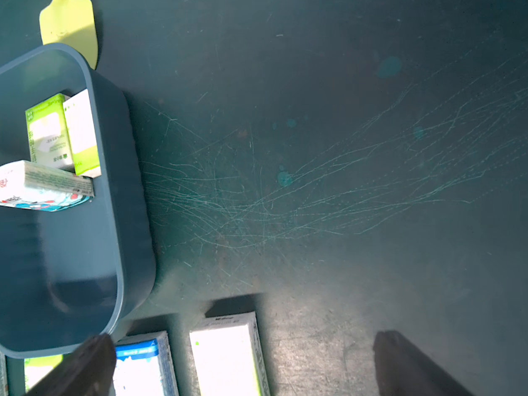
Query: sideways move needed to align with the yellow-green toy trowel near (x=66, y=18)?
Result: 19.4 cm to the left
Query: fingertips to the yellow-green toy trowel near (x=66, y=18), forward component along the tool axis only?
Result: Roughly 29.8 cm
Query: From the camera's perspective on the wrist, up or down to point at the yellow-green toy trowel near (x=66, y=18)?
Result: Up
